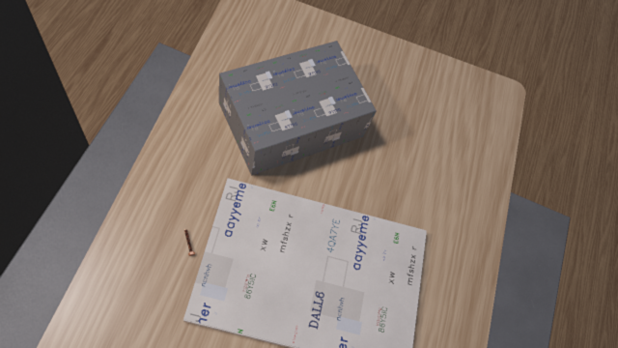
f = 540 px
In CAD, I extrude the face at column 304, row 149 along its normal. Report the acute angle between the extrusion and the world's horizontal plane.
~0 degrees
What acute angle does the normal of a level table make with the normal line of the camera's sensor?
~26 degrees
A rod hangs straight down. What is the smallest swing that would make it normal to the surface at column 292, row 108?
~0 degrees
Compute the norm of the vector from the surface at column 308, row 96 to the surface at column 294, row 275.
~0.20 m
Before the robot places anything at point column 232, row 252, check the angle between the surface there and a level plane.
~0 degrees
